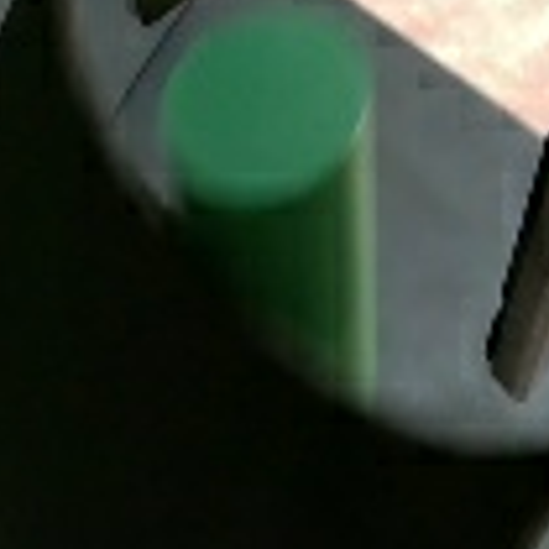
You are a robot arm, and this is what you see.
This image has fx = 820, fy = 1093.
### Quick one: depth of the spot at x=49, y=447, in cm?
Maybe 13.4 centimetres.

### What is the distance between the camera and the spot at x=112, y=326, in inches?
Around 5.1 inches.

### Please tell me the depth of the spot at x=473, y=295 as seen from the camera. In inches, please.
Maybe 15.6 inches.

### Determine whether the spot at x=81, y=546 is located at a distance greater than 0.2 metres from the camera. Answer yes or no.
no

